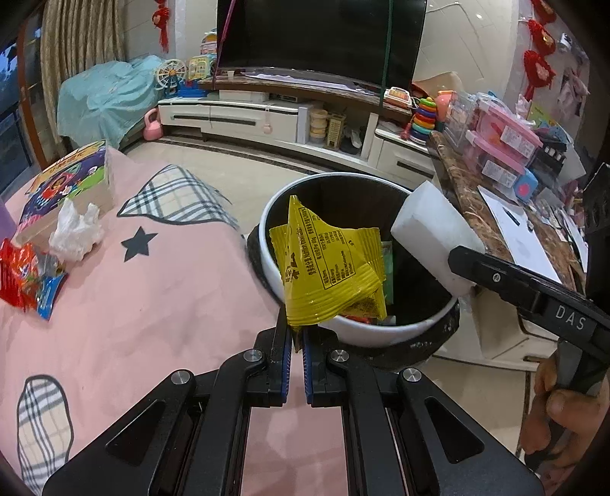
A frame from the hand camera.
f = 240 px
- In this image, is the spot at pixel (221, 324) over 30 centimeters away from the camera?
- no
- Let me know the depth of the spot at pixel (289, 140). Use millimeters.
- about 1201 millimeters
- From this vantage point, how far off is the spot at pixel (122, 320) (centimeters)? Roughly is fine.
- about 16 centimeters
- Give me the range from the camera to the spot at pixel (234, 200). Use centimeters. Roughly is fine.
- about 105 centimeters
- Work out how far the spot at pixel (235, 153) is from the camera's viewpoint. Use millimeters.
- about 1327 millimeters
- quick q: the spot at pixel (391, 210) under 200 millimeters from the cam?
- no
